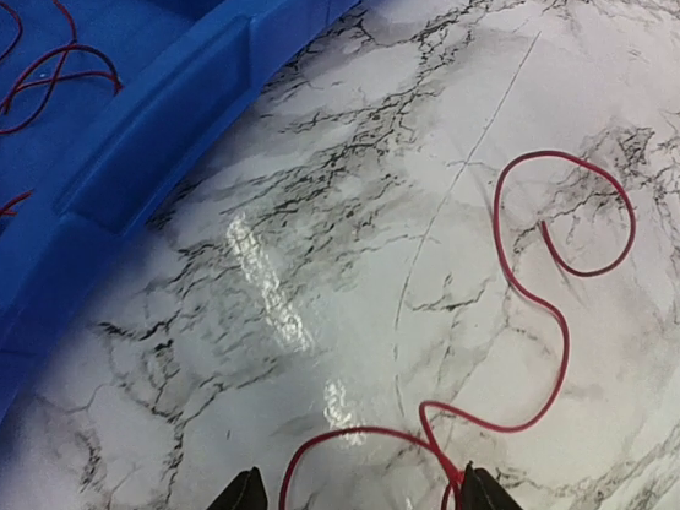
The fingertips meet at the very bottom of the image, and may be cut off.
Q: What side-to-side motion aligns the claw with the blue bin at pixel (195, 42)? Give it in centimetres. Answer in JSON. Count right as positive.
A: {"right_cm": -4.6}
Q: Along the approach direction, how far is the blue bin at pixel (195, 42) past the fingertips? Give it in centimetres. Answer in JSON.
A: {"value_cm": 5.0}
